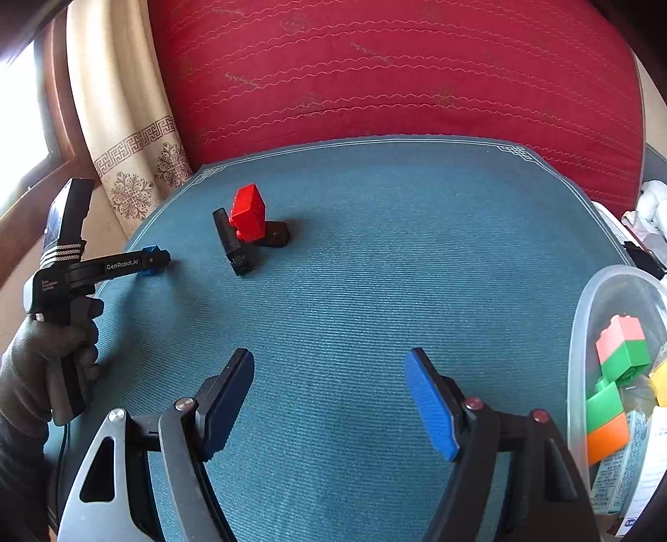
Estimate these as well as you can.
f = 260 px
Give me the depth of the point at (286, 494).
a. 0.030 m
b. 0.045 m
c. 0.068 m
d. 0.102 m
d.
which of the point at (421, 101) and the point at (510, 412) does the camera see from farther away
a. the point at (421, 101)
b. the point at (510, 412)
a.
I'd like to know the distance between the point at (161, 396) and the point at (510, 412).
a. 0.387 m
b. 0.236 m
b.
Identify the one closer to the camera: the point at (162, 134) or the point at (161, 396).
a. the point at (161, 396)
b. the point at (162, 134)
a.
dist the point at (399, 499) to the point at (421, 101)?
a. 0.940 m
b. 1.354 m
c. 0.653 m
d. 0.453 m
c.
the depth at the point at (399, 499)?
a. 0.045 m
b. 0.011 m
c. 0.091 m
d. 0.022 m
c.
